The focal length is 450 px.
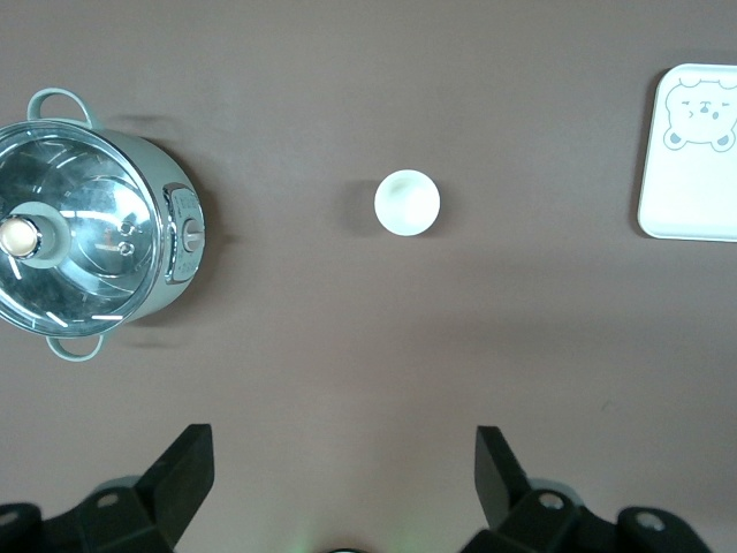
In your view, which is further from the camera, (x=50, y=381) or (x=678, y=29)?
(x=50, y=381)

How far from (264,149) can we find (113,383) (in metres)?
0.414

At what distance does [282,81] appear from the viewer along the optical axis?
0.585m

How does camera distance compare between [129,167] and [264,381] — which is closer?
[129,167]

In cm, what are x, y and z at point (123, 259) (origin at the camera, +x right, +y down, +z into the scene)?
(-31.0, -2.7, 55.3)

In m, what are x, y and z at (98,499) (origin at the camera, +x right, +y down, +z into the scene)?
(-0.065, 0.051, 0.104)

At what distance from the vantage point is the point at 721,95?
0.573m

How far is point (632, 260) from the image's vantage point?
616 millimetres

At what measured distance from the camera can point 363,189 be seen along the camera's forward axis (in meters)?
0.607

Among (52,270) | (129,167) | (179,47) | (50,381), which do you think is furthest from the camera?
(50,381)

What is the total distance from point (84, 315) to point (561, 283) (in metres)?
0.620

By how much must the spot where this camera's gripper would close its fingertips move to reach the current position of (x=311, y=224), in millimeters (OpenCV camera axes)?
(-73, -141, 452)

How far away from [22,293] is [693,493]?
37.91 inches

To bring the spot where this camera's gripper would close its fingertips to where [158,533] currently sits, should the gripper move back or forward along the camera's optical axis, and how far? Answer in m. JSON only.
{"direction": "back", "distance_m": 0.078}

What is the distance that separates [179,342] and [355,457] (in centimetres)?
31.3

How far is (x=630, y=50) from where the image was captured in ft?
1.869

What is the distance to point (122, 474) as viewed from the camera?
27.09 inches

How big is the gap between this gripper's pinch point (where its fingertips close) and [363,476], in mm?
567

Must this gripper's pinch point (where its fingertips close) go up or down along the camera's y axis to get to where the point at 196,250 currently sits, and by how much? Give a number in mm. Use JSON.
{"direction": "up", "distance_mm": 101}

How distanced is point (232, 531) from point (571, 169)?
74.2cm

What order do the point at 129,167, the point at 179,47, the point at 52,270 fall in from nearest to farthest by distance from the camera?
the point at 129,167
the point at 52,270
the point at 179,47

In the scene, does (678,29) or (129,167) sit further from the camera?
(678,29)

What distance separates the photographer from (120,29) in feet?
1.895

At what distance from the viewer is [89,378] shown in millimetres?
662

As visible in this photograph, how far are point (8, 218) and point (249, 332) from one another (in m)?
0.308

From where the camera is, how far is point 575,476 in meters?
0.673

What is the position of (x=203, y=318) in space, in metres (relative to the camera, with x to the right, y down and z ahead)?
(-0.243, 0.053, 0.642)
